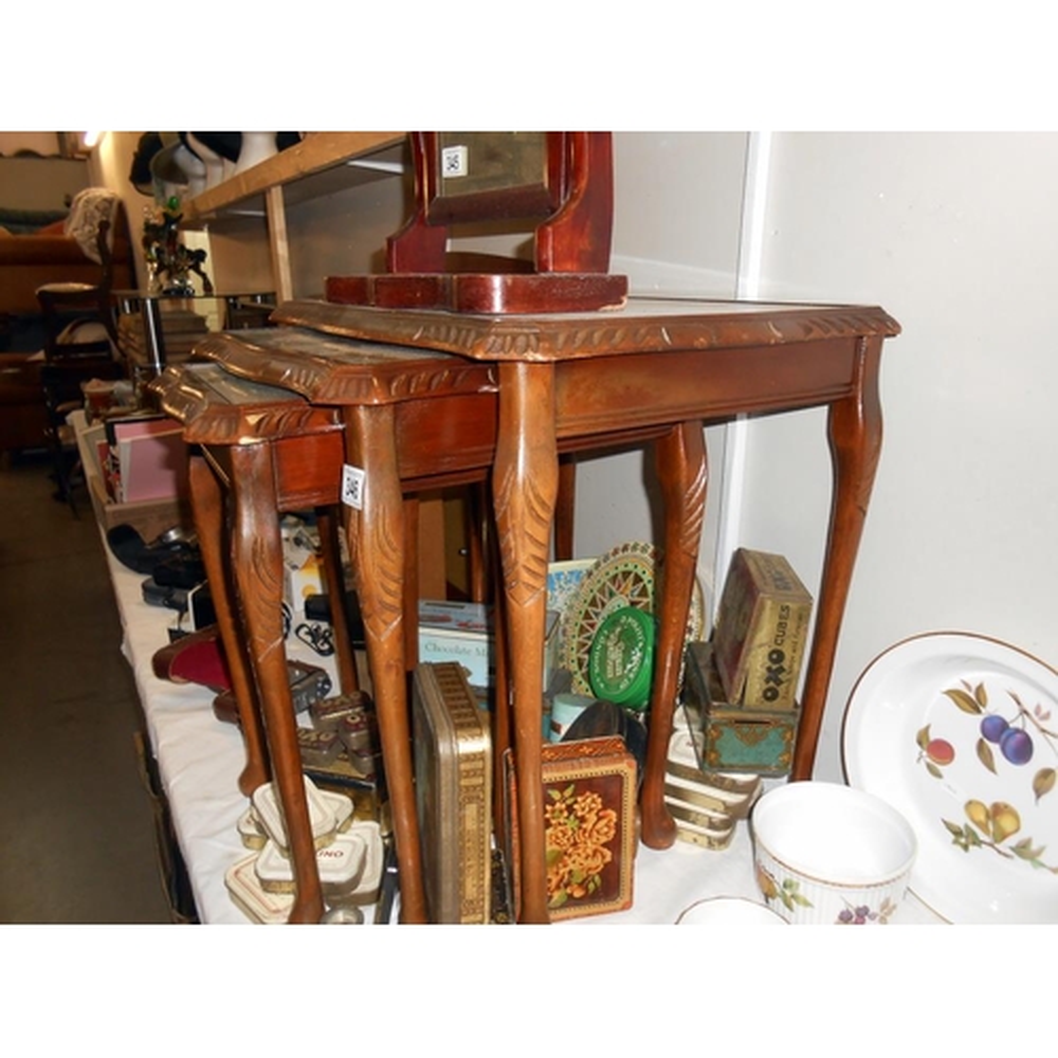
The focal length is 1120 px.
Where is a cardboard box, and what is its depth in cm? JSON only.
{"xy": [760, 631], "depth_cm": 93.3}
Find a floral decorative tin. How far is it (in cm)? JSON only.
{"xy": [585, 826], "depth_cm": 85.6}
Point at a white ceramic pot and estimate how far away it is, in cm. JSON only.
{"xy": [830, 853], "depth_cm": 91.3}
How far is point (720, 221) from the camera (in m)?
1.062
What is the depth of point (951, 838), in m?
0.880
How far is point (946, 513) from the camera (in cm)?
89.1
